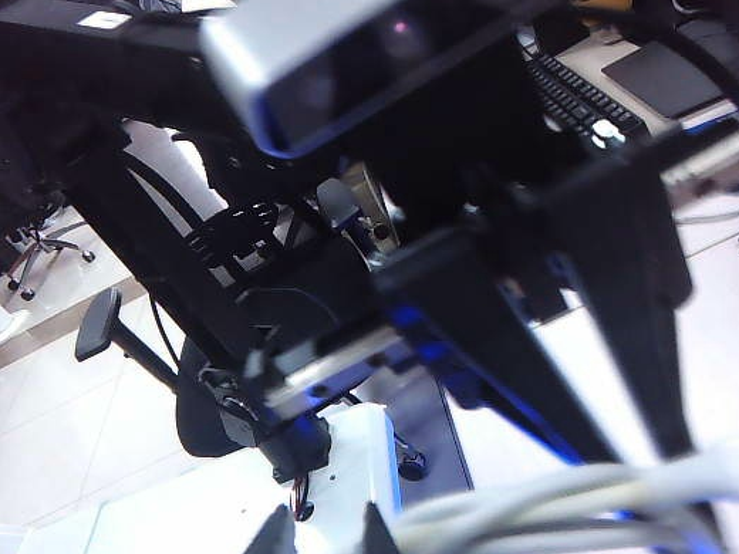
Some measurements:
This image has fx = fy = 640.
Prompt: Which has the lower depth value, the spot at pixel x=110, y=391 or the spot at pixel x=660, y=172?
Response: The spot at pixel x=660, y=172.

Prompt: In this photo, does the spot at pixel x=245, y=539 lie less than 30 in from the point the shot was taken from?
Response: Yes.

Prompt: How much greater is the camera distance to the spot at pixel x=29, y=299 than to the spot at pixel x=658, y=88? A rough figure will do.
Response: Roughly 102 in.

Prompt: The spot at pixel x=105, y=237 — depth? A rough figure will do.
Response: Roughly 19 in.

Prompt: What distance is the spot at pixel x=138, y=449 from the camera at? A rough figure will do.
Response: Roughly 82 in.

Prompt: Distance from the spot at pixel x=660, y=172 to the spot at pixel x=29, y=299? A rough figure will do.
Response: Roughly 147 in.

